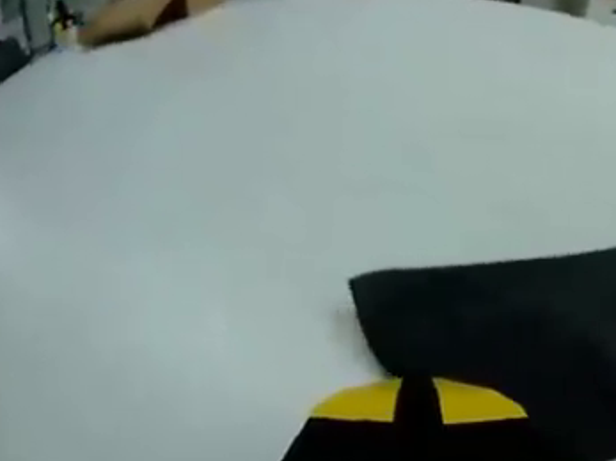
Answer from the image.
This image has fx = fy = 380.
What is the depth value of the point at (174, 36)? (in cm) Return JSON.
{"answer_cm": 63.5}
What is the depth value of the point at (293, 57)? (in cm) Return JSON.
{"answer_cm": 40.6}
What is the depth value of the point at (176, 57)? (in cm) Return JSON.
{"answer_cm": 49.9}
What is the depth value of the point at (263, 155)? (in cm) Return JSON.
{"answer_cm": 24.8}
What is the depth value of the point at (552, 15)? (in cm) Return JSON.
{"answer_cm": 61.4}
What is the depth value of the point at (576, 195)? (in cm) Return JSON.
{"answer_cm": 17.9}
